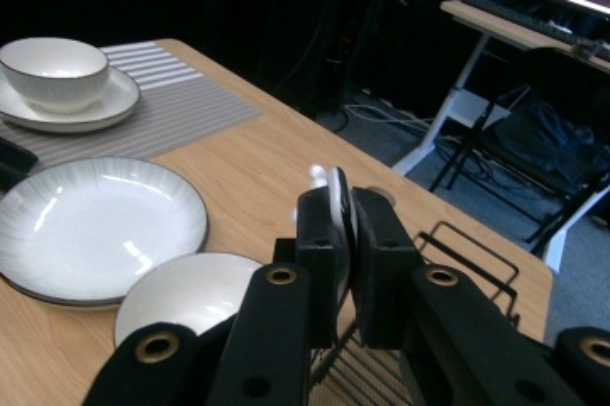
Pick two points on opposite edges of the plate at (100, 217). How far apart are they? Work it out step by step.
Physical span ≈ 17.6 cm
Edge pixels: (9, 282), (174, 173)
Span in pixels = √((174 − 9)² + (282 − 173)²) = 198 px
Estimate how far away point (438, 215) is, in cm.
53.6
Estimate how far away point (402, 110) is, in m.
2.270
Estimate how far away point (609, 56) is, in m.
1.210
